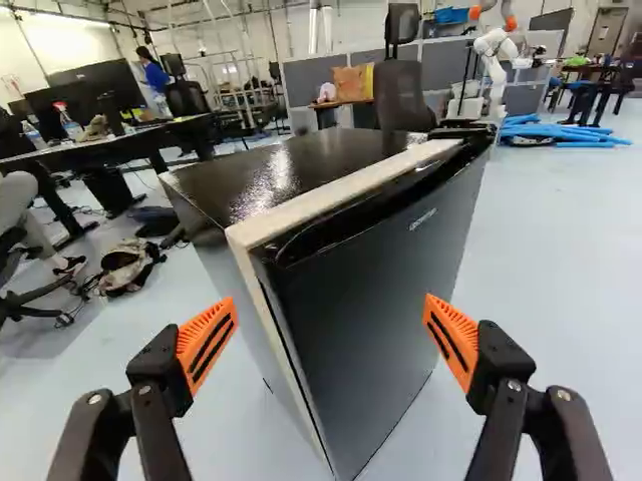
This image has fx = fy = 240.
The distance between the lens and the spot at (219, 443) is 74.8 centimetres.
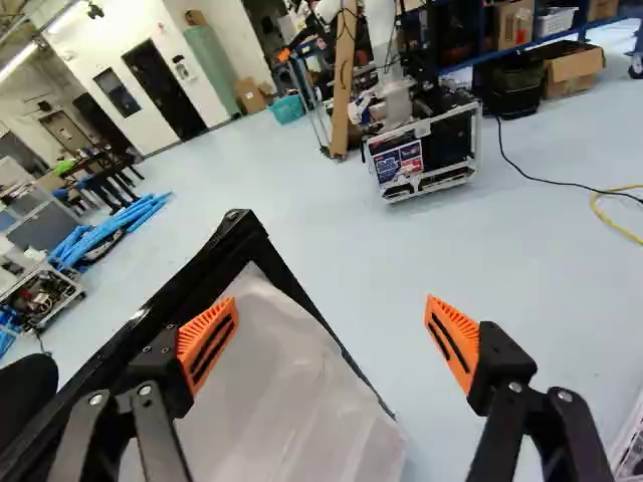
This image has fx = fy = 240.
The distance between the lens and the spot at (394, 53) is 110.9 centimetres.
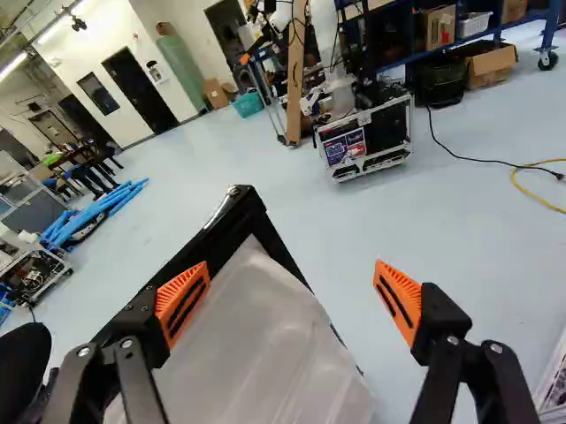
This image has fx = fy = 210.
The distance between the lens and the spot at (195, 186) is 249.4 centimetres.
